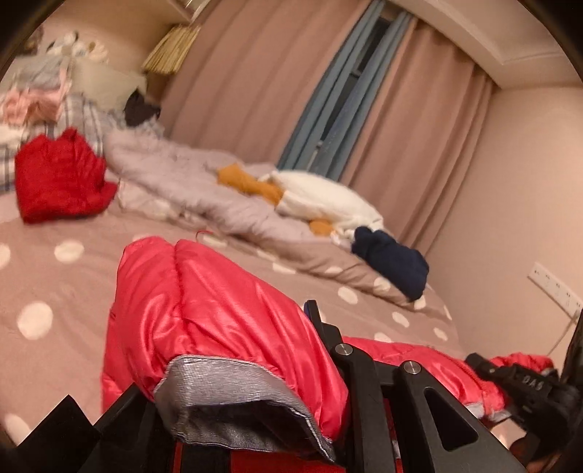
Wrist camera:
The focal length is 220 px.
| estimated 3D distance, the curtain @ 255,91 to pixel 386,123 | 82.4 cm |
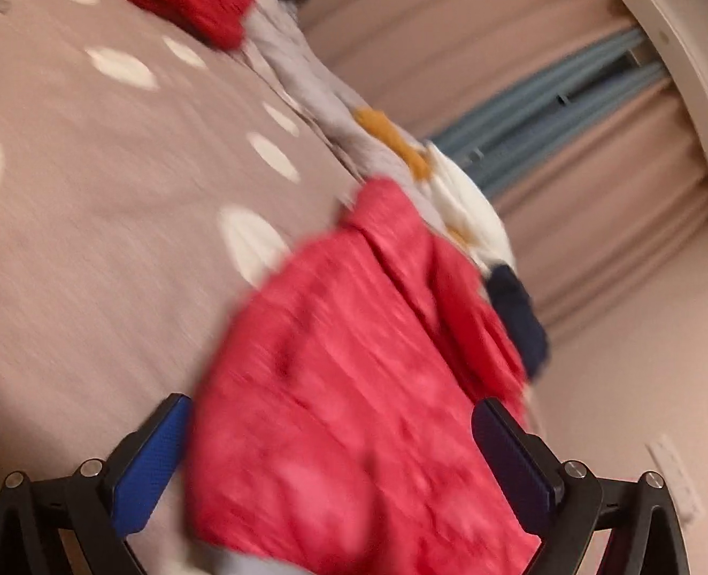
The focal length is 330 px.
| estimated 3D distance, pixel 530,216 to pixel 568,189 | 24.8 cm |
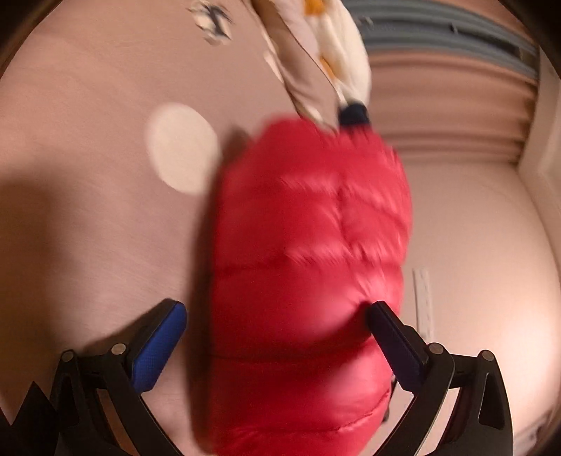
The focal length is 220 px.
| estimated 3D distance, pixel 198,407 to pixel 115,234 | 11.5 cm |
